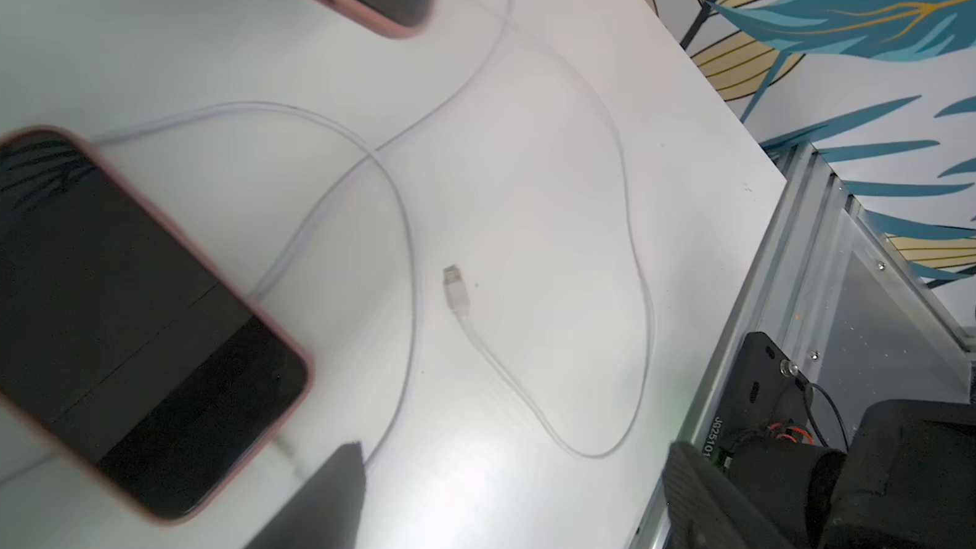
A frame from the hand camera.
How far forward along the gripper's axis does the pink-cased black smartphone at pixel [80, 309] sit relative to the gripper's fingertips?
approximately 2.6 inches
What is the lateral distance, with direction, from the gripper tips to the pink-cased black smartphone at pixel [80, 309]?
left 6.6 inches
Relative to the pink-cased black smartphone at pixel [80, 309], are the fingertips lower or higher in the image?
lower
